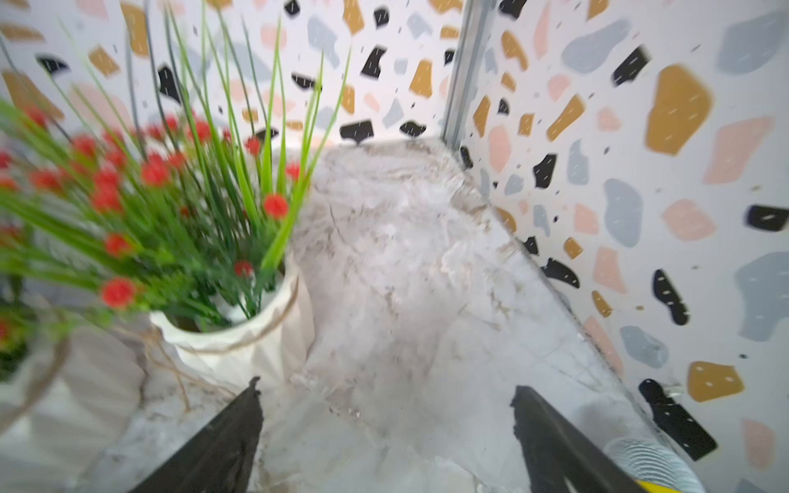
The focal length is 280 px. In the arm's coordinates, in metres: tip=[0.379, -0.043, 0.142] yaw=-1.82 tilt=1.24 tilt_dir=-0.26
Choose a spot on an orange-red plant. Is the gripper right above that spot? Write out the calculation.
Orange-red plant: at (239, 341)
Where the gripper would land: (382, 467)
Offset right in the image ≈ -0.087 m
Offset up in the image ≈ 0.044 m
Image right, in the arm's axes = (cos(yaw), sin(yaw)) = (cos(-1.82), sin(-1.82)) = (-0.247, -0.969)
Image up, in the arm's axes = (-sin(yaw), cos(yaw)) = (0.969, -0.247)
Move = offset right * image right + offset up * image up = -0.087 * (-0.247, -0.969) + 0.044 * (0.969, -0.247) = (0.064, 0.073) m
Target = tip + move = (0.379, -0.043) + (0.064, 0.073) = (0.443, 0.030) m
Distance to move = sqrt(0.064^2 + 0.073^2) = 0.097 m
Lined up (within 0.02 m)? 0.097 >= 0.02, so no
